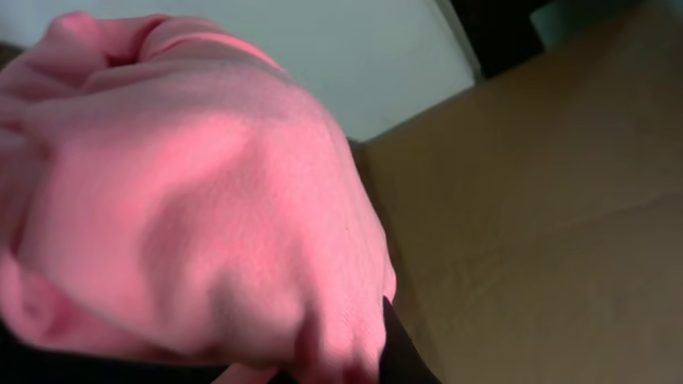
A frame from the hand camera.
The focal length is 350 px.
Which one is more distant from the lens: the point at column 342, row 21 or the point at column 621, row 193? The point at column 621, row 193.
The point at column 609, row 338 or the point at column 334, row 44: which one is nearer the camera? The point at column 334, row 44.
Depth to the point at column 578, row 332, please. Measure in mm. 786 mm.
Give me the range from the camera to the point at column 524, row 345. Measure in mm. 834 mm.
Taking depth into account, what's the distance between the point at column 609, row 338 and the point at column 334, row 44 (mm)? 848 mm.
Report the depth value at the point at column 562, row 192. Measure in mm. 803 mm.
